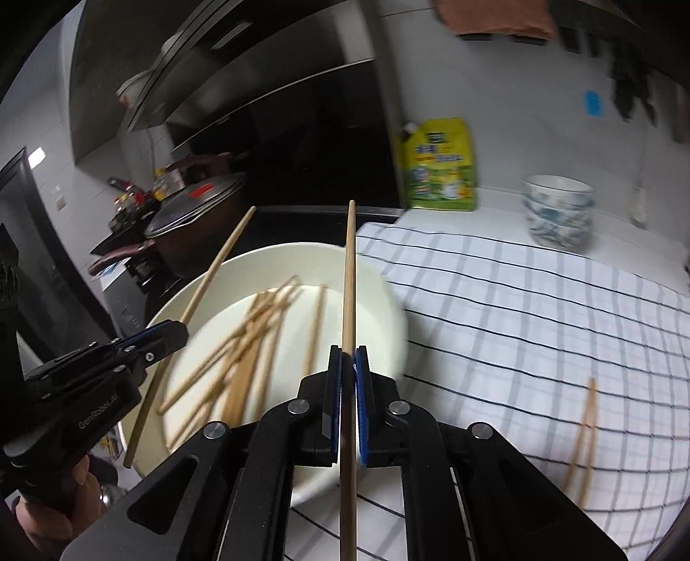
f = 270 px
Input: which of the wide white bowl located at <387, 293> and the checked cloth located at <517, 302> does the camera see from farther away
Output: The checked cloth
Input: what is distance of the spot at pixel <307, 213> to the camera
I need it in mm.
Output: 586 mm
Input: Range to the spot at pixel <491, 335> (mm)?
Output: 241 mm
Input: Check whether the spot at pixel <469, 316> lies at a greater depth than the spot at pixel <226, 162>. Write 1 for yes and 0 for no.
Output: 0
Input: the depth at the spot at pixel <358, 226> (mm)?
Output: 480 mm
